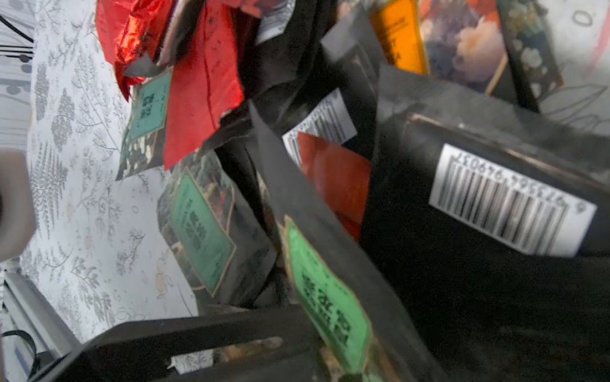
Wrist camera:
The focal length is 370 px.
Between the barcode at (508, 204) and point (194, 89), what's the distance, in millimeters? About 125 millimeters.
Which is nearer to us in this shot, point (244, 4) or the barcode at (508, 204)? The barcode at (508, 204).
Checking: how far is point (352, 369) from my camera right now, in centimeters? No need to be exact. About 11 centimeters.
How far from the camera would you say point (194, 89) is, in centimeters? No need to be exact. About 16 centimeters.
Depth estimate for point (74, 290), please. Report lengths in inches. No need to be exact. About 16 inches.
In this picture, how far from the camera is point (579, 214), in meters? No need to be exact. About 0.07 meters.
